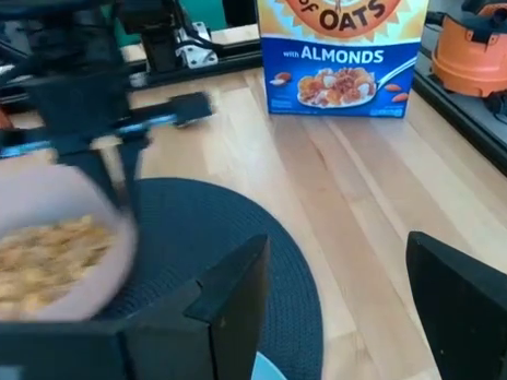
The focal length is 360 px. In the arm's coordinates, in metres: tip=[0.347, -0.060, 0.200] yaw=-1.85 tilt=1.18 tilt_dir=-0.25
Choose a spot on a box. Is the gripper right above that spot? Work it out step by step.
Box: at (339, 44)
Spot straight below the gripper: below the picture
Gap right in the picture ≈ 0.034 m
Gap up in the picture ≈ 0.368 m
Picture right, in the arm's axes = (cos(yaw), sin(yaw)) = (cos(-1.85), sin(-1.85)) = (-0.276, -0.961)
Picture up, in the arm's axes = (-sin(yaw), cos(yaw)) = (0.961, -0.276)
Move = gap right * picture right + gap up * picture up = 0.034 * (-0.276, -0.961) + 0.368 * (0.961, -0.276) = (0.344, -0.134) m
Target = tip + move = (0.347, -0.060) + (0.344, -0.134) = (0.691, -0.194) m
Distance to move = sqrt(0.344^2 + (-0.134)^2) = 0.369 m
Lined up (within 0.02 m)? 0.369 >= 0.02, so no
